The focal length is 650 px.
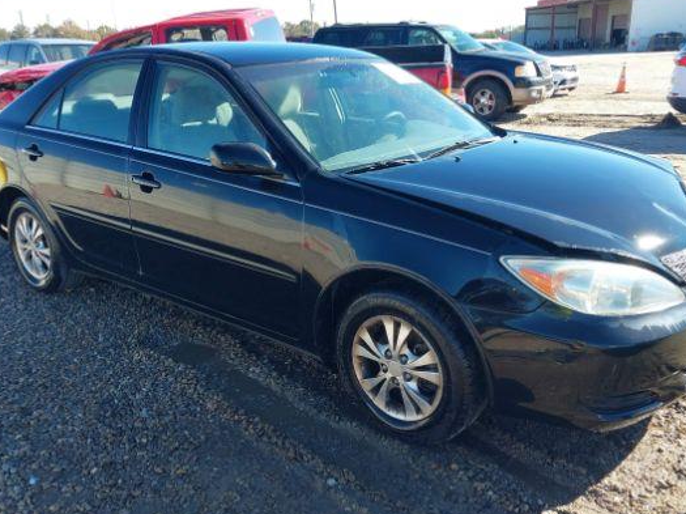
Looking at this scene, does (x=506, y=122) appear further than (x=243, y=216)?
Yes

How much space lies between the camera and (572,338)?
2.41 metres

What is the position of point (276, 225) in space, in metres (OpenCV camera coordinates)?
(-0.32, -0.15, 3.10)

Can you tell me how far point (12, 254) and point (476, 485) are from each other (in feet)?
13.7

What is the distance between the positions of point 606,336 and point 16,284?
4398 mm

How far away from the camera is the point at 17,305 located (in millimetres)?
4645

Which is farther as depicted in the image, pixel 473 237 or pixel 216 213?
pixel 216 213

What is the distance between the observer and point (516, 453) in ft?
9.57

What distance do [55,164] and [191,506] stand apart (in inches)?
103

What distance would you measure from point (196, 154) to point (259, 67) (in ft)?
1.94

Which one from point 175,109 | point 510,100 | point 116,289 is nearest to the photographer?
point 175,109

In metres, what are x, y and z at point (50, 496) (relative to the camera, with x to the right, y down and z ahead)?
(-1.23, 1.00, 2.71)

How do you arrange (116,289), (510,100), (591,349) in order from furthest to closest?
(510,100), (116,289), (591,349)

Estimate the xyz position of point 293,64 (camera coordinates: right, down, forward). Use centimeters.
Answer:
(-28, -110, 371)

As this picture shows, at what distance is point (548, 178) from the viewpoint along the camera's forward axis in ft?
10.3

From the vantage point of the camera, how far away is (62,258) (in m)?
4.53

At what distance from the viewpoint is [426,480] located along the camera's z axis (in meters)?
2.76

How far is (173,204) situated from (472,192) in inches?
64.2

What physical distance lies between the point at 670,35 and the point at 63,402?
161 ft

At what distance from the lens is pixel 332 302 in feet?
10.1

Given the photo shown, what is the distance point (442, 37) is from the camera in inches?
512

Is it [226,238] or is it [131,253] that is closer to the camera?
[226,238]

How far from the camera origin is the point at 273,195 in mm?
3098
